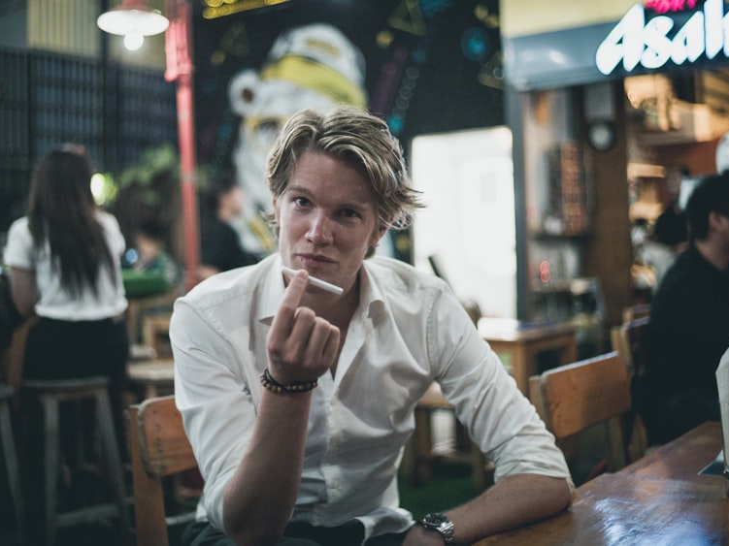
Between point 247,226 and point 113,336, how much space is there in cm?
425

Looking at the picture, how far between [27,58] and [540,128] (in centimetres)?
539

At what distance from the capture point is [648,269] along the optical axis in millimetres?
7328

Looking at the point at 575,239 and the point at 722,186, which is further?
the point at 575,239

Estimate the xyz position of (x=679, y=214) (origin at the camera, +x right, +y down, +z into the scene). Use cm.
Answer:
(152, -28, 401)

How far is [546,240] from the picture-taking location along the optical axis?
6355mm

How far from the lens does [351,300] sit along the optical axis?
1729 millimetres

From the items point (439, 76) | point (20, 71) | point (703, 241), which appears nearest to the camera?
point (703, 241)

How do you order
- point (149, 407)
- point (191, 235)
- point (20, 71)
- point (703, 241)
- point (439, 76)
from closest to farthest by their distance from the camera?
point (149, 407)
point (703, 241)
point (191, 235)
point (439, 76)
point (20, 71)

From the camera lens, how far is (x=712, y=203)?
10.7 ft

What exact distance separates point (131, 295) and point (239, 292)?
2864 millimetres

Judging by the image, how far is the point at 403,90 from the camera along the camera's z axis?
266 inches

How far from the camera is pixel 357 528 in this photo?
164 centimetres

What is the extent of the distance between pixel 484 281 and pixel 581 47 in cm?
202

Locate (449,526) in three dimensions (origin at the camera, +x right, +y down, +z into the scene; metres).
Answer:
(0.14, 0.43, 1.38)

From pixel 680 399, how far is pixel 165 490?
2392 millimetres

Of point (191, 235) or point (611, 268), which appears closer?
point (191, 235)

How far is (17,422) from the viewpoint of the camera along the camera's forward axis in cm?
384

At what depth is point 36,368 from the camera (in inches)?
136

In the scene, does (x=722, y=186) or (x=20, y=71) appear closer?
(x=722, y=186)

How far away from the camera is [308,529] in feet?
5.31

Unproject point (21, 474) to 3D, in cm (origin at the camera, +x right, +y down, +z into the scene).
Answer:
(-162, 96, 378)

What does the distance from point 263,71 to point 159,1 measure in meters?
1.91
